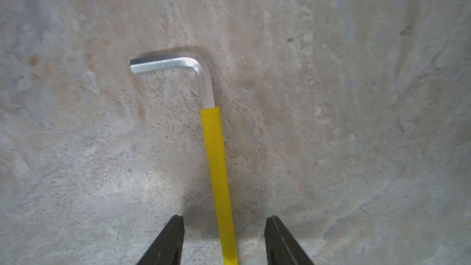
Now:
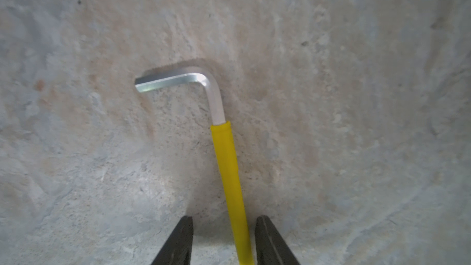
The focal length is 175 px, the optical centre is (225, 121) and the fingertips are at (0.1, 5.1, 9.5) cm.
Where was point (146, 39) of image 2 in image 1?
[143, 23]
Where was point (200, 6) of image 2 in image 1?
out of view
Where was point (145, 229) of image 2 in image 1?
[131, 210]
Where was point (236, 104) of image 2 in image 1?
[225, 92]
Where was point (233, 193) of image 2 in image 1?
[219, 178]
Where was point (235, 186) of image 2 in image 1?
[221, 170]
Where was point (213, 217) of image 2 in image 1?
[199, 201]
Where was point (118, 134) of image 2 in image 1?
[110, 114]
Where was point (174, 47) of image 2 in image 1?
[169, 33]
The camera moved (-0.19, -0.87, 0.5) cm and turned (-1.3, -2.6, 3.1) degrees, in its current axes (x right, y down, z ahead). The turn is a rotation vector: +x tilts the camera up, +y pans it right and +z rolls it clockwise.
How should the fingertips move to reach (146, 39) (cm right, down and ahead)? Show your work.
Match in image 1: (143, 23)
Lens distortion: small, but non-square pixels can throw off triangulation
Estimated depth ≈ 7.9 cm
Right of the camera ≈ -3.6 cm
Down from the camera ≈ -3.5 cm
Offset = (right, down, depth) − fingertips = (-3.6, -3.5, 7.9) − (0.1, 5.1, 9.5) = (-3.7, -8.6, -1.6) cm
Between the fingers? no
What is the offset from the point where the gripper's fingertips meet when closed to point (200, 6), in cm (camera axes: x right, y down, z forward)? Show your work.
Match in image 1: out of view, so can't triangulate
Estimated depth ≈ 7.6 cm
Right of the camera ≈ -1.1 cm
Down from the camera ≈ -4.7 cm
Offset = (right, down, depth) − fingertips = (-1.1, -4.7, 7.6) − (0.1, 5.1, 9.5) = (-1.2, -9.8, -1.9) cm
Between the fingers? no
